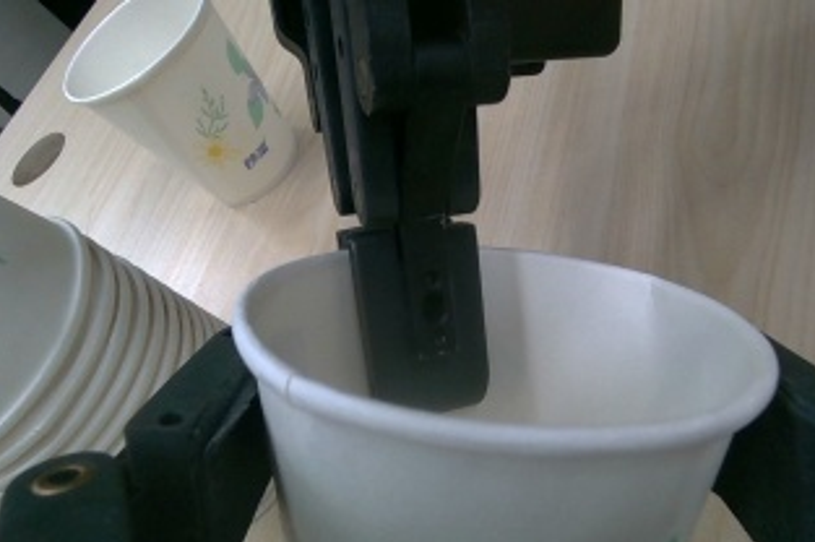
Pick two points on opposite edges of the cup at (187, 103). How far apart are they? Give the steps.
Actual size ≈ 5.9 cm
Edge pixels: (155, 152), (231, 37)
Size in the image = sqrt((231 - 155)^2 + (152 - 37)^2) = 138 px
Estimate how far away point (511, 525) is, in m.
0.055
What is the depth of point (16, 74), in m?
1.416
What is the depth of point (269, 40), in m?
0.351
